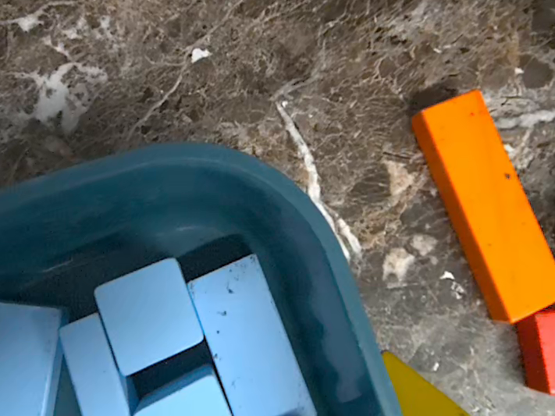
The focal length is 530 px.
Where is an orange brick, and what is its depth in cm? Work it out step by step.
Position in the image: (499, 233)
Endpoints: (452, 223), (523, 193)
Size in pixels = √((523 − 452)² + (223 − 193)²) = 77 px
True size ≈ 3.2 cm
Distance from the camera = focal length × true size / size in pixels = 530 × 3.2 / 77 = 22.0 cm
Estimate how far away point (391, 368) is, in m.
0.211
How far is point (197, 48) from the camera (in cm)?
23.5
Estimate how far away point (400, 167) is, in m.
0.234
